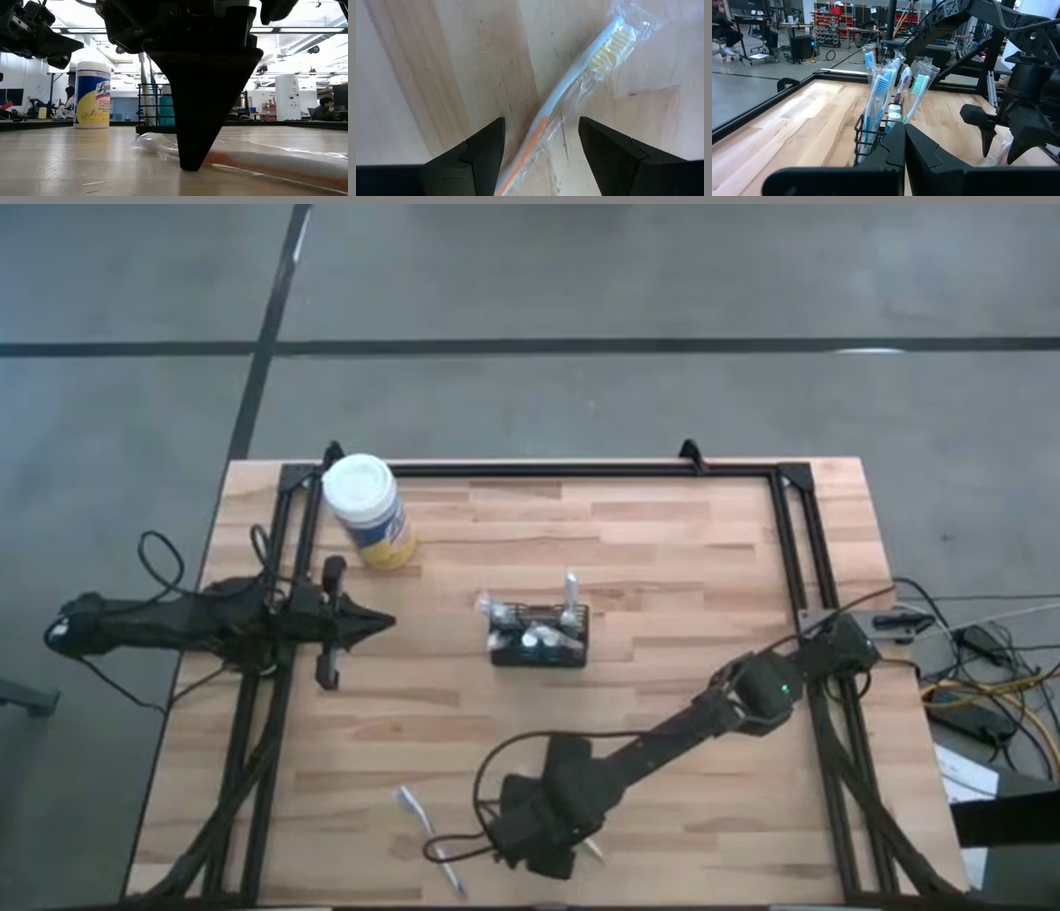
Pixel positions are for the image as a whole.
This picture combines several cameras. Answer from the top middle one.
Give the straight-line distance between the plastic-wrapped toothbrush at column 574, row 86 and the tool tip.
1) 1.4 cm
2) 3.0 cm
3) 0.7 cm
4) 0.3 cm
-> 2
